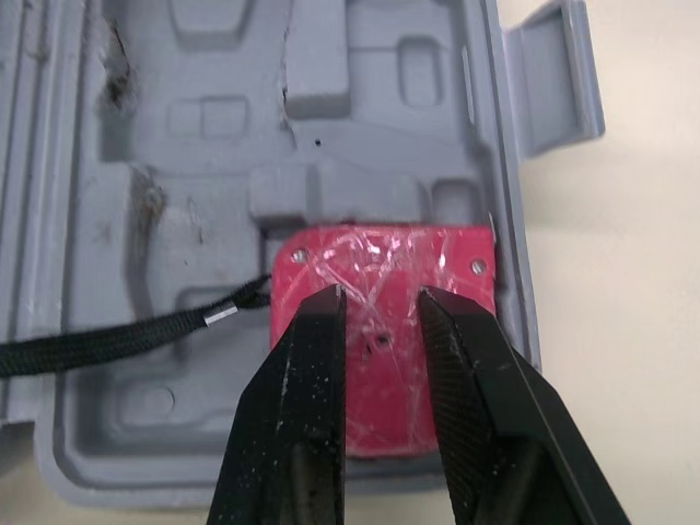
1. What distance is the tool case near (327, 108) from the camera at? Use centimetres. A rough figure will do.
13 cm from the camera.
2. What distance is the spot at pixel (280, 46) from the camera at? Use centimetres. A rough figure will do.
14 cm from the camera.
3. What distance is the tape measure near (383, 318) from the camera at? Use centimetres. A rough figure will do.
10 cm from the camera.
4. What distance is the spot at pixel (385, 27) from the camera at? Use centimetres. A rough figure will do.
14 cm from the camera.
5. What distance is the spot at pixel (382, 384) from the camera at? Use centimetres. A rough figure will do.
10 cm from the camera.
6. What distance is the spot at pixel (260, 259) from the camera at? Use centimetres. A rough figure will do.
12 cm from the camera.
